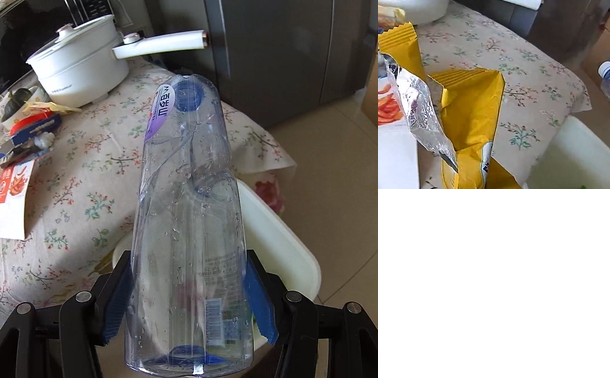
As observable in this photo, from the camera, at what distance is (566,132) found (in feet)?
1.426

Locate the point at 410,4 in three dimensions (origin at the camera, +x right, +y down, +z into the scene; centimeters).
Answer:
(-14.7, -17.4, 34.5)

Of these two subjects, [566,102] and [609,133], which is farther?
[609,133]

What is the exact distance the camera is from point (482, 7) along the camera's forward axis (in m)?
0.647

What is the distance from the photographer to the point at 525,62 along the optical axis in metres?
0.414

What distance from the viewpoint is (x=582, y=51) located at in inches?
50.04

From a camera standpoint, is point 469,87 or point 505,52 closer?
point 469,87

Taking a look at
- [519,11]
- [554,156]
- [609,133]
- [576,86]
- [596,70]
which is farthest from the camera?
[596,70]

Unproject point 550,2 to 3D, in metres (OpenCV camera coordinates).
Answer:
(0.166, -0.274, 0.564)

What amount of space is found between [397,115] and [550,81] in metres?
0.287

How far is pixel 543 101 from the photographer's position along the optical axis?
344 millimetres

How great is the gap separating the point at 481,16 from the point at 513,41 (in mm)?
124

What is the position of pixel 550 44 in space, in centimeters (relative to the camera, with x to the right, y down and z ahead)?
(22.7, -20.6, 80.4)

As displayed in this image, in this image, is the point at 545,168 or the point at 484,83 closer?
the point at 484,83

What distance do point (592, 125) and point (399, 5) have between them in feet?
2.845

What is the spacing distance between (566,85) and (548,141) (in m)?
0.160

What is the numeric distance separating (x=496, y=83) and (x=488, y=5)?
1.938 feet

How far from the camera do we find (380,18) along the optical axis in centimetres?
28.9

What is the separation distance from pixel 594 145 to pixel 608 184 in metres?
0.104

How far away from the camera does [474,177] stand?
0.094 meters

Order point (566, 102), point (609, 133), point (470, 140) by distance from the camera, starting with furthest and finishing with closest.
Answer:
point (609, 133) > point (566, 102) > point (470, 140)

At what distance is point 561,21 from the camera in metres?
0.731

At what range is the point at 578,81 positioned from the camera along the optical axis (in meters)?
0.437
